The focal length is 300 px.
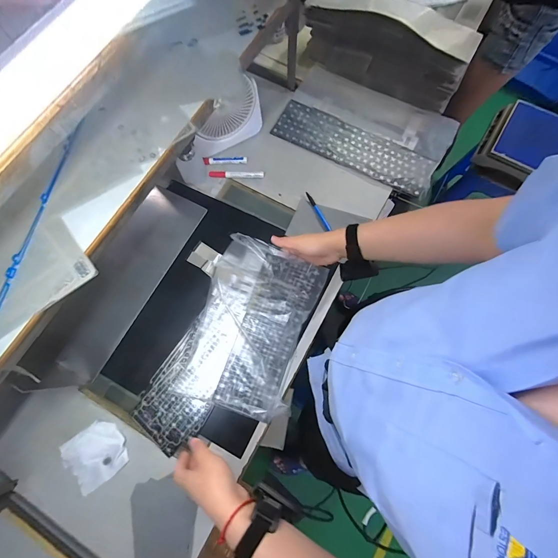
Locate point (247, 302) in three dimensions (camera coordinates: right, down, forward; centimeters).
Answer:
(-7.2, 5.4, 66.5)

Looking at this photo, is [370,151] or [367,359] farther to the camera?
[370,151]

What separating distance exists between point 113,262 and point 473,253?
746mm

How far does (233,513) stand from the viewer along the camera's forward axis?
1.214 feet

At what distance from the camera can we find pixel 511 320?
0.715ft

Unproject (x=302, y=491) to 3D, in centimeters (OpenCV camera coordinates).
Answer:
(9.8, 87.9, 122.3)

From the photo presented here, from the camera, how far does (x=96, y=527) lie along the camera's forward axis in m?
0.558

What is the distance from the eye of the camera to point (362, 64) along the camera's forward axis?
2.744 feet

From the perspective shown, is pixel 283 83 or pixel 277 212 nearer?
pixel 277 212

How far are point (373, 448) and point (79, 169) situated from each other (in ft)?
1.913

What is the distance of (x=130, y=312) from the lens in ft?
2.345

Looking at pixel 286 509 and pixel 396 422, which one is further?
pixel 286 509

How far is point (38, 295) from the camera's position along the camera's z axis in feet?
1.408

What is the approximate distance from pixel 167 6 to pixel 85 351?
66.6 cm

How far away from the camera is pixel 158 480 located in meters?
0.572

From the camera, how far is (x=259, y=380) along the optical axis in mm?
618

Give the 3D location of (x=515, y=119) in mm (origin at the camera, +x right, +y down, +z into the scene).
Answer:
(957, -645, 1197)

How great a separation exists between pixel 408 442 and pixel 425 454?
0.081 ft

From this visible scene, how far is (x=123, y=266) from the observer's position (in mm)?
726

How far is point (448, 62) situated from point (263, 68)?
0.500 metres

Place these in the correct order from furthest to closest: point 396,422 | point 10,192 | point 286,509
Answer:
point 286,509, point 10,192, point 396,422

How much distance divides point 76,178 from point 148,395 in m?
0.435

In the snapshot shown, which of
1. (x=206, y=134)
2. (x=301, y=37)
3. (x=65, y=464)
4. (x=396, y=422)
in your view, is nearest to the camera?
(x=396, y=422)
